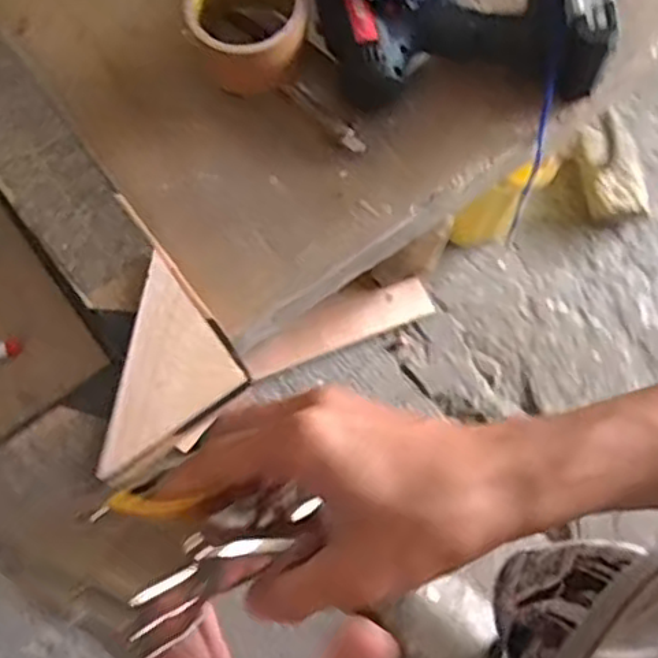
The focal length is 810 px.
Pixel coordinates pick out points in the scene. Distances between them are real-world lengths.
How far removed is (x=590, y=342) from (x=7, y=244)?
1.093 m

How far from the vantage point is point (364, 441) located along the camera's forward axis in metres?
0.294

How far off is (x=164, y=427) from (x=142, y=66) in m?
0.298

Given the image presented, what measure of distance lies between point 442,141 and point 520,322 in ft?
2.811

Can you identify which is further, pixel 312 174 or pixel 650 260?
pixel 650 260

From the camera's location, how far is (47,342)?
573 millimetres

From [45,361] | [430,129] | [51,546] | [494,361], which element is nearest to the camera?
[51,546]

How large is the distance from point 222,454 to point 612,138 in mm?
1356

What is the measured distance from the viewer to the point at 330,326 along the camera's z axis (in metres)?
1.419

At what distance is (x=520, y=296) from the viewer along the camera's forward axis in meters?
1.438

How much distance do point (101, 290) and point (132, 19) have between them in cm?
24.9

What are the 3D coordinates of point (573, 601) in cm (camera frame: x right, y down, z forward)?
(15.5, 17.2, 51.8)

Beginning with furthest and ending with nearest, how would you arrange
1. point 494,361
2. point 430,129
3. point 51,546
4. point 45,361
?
point 494,361
point 430,129
point 45,361
point 51,546

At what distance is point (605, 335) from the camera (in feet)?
4.694

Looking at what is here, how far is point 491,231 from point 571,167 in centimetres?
20.2

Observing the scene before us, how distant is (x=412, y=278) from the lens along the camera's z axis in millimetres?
1431

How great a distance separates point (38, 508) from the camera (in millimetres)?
503

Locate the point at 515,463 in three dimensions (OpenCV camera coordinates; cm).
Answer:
(6.8, 4.9, 29.7)

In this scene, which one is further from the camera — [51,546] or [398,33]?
[398,33]

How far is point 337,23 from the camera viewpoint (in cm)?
62.8

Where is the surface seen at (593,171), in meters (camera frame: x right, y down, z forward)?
(0.479, -0.285, 1.460)

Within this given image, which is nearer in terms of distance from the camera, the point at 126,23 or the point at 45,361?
the point at 45,361

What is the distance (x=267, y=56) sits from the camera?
58.4cm
